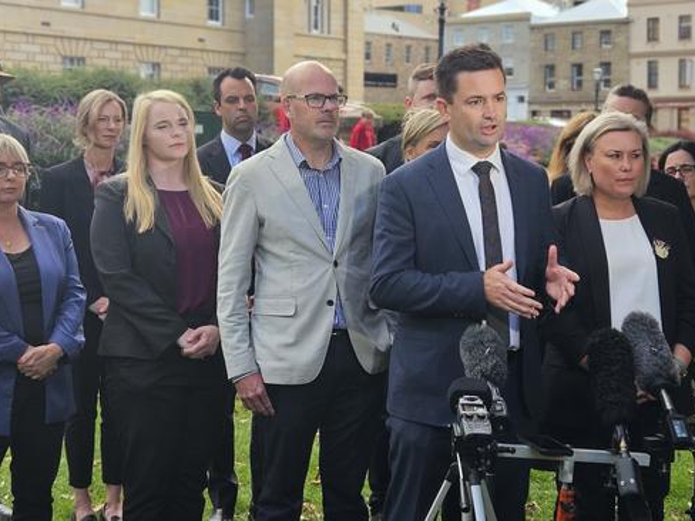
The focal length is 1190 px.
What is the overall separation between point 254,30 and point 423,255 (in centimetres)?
5617

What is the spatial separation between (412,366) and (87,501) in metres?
3.10

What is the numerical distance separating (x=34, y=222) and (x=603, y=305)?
288cm

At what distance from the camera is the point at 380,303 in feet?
15.8

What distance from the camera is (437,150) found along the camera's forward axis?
16.3 ft

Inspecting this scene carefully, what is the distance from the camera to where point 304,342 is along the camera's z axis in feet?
17.7

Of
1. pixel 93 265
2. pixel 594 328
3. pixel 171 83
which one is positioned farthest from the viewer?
pixel 171 83

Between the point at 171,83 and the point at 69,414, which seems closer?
the point at 69,414

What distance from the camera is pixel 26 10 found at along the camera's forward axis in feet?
163

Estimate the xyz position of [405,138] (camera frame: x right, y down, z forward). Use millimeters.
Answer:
(346, -731, 7158)

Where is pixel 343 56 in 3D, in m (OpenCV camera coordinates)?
(-0.19, -10.97, 63.92)

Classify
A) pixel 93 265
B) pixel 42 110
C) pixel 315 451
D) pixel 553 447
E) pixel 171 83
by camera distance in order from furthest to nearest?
1. pixel 171 83
2. pixel 42 110
3. pixel 315 451
4. pixel 93 265
5. pixel 553 447

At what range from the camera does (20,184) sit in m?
5.99

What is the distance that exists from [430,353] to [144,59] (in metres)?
52.5

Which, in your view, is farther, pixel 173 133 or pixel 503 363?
pixel 173 133

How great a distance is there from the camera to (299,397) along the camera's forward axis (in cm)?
544

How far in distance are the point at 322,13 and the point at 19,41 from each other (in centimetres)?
1898

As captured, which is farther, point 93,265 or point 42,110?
point 42,110

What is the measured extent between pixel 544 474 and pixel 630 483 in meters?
4.60

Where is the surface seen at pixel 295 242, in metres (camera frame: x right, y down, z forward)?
(-0.24, -0.08, 5.48)

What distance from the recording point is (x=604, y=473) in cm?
520

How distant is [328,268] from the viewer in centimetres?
546

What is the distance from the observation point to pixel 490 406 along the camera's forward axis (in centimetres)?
395
